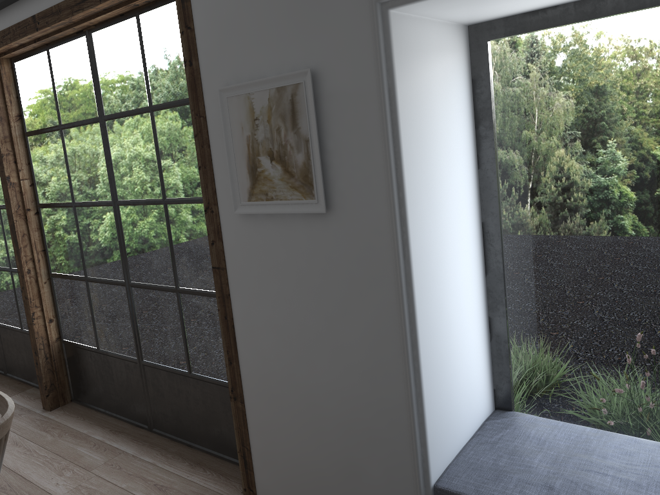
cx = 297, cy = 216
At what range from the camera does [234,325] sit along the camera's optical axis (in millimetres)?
2310

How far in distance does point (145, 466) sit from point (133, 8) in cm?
217

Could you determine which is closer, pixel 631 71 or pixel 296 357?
pixel 631 71

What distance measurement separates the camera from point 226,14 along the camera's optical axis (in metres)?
2.04

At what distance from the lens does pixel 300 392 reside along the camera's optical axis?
7.04 feet

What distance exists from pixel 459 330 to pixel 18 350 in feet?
10.8

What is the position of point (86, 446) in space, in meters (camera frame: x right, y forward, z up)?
(-1.13, 3.05, -1.23)

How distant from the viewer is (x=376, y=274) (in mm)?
1835

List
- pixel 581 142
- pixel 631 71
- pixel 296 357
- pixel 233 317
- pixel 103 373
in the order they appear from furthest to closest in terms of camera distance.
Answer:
1. pixel 103 373
2. pixel 233 317
3. pixel 296 357
4. pixel 581 142
5. pixel 631 71

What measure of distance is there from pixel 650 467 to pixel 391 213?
3.77ft

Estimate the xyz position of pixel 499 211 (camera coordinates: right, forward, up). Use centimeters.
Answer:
(77, 215, 2)

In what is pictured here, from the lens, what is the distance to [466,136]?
2088 mm

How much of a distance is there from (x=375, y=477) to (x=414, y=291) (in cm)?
72

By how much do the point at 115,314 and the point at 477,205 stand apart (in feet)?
6.66

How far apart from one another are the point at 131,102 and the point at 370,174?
144 centimetres

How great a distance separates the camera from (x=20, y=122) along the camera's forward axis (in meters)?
3.40

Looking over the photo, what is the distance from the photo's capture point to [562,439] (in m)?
2.01

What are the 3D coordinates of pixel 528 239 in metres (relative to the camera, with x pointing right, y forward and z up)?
(0.85, 2.10, -0.08)

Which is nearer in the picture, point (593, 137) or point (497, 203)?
point (593, 137)

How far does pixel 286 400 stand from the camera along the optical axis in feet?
7.22

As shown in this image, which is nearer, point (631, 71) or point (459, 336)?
point (631, 71)

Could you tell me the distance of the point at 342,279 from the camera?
6.31ft

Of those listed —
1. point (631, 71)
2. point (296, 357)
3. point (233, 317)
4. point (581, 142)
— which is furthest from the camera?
point (233, 317)
